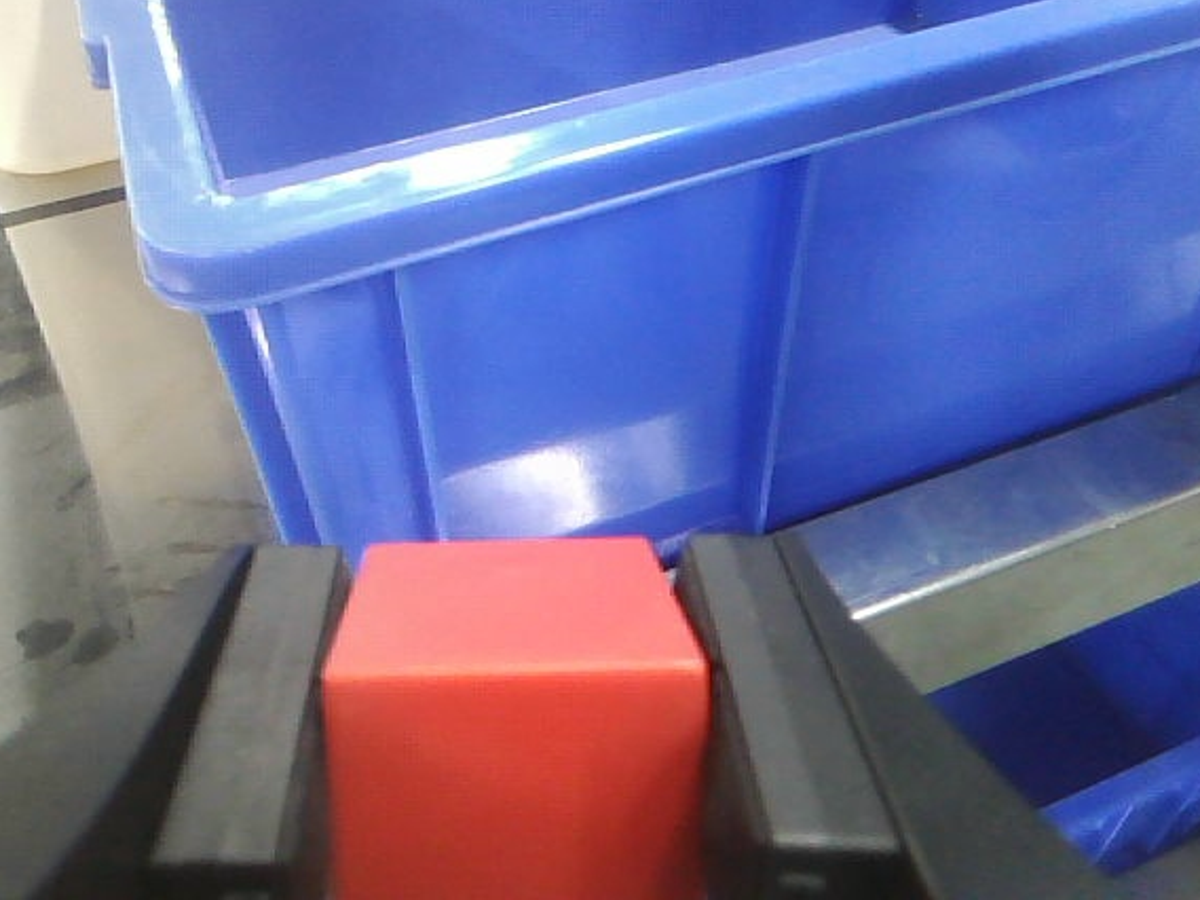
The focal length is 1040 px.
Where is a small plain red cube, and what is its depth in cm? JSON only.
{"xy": [518, 683], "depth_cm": 8.8}
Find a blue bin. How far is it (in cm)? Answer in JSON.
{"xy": [662, 212], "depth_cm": 24.1}
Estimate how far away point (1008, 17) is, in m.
0.252
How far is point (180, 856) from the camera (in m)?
0.071
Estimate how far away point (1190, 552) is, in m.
0.336
